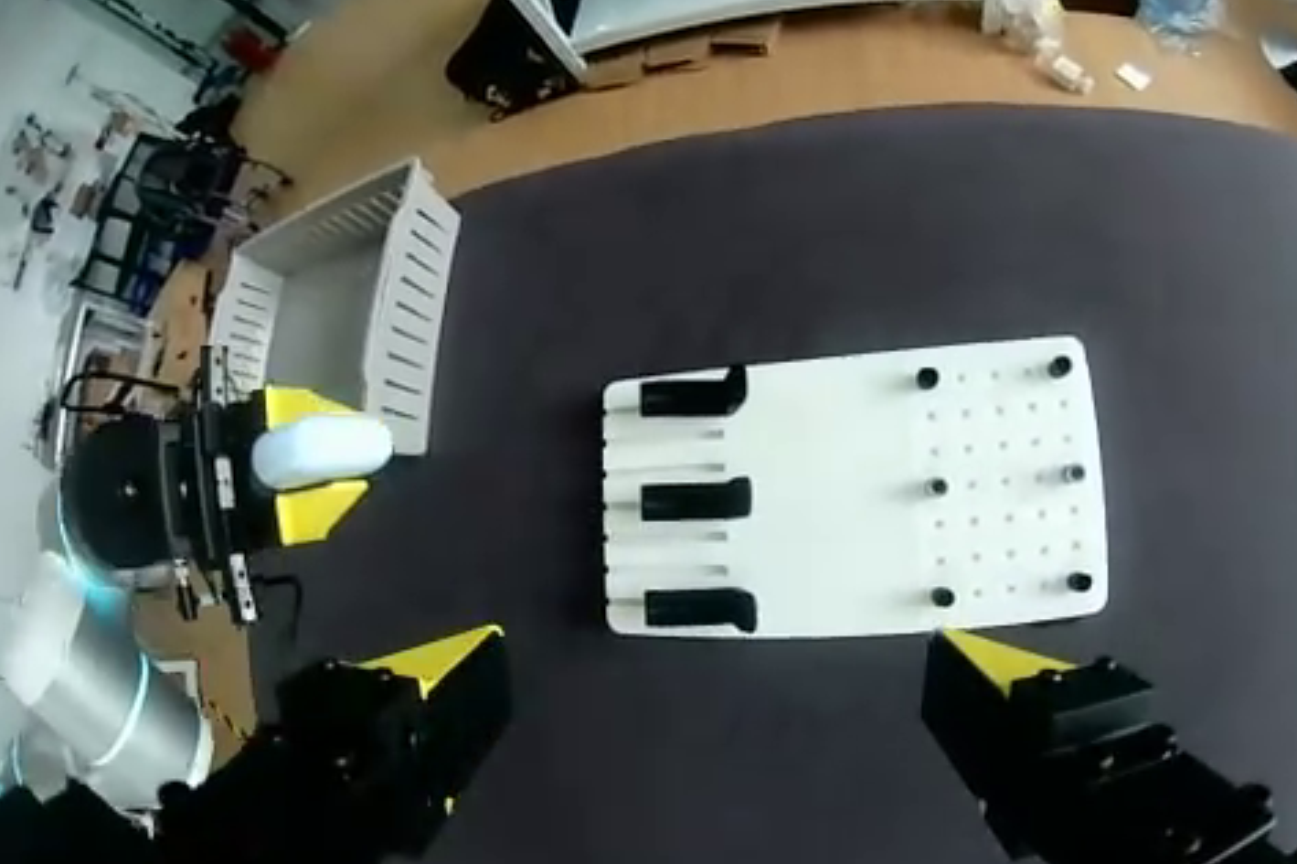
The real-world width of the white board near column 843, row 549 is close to 15.7cm.
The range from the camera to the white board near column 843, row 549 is 31.3cm.
